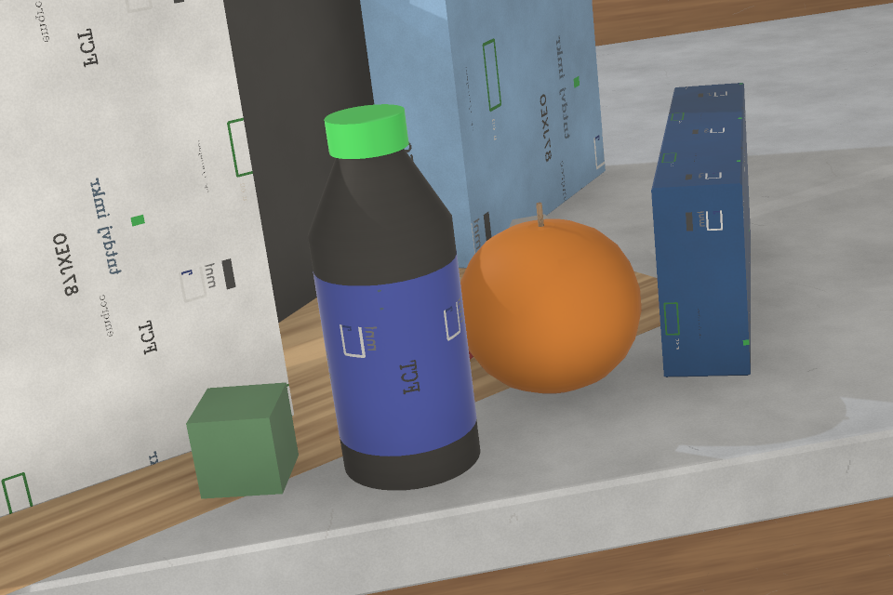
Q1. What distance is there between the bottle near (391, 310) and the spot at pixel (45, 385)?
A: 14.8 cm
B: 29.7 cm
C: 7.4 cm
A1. A

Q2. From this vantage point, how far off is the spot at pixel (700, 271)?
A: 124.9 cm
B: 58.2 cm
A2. B

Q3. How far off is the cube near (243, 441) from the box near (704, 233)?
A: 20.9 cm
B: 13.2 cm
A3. A

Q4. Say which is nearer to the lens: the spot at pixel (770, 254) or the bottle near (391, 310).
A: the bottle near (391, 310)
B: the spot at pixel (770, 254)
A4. A

